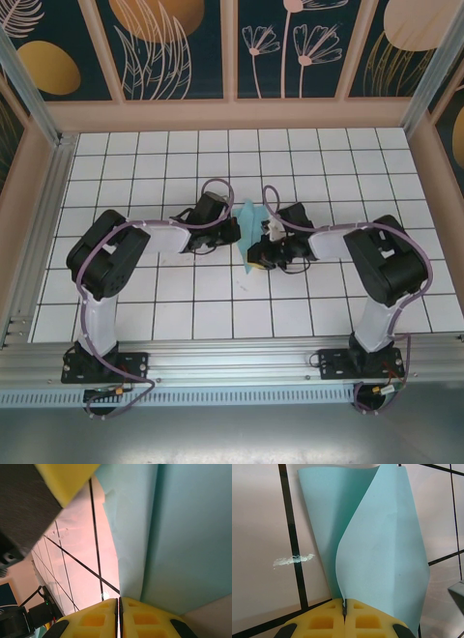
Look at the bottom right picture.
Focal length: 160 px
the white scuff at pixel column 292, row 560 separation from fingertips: 42 mm
